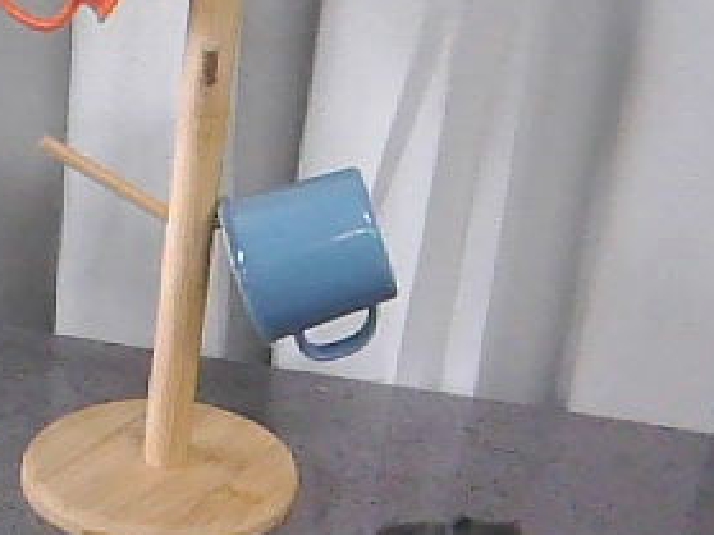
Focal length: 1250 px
The camera is separated from the spot at pixel (620, 341) by 745 mm.
The depth of the spot at pixel (410, 298) is 741 mm.
The camera depth at the spot at pixel (369, 505) is 631 mm.
The vector from the spot at pixel (172, 349) to the spot at pixel (705, 395) has a length of 340 mm.
In camera coordinates, the spot at pixel (705, 395) has a depth of 752 mm.
The distance from the camera to the spot at pixel (34, 503) is 588 mm.
When the spot at pixel (172, 349) and the spot at pixel (364, 106) are compared by distance to the camera, the closer is the spot at pixel (172, 349).
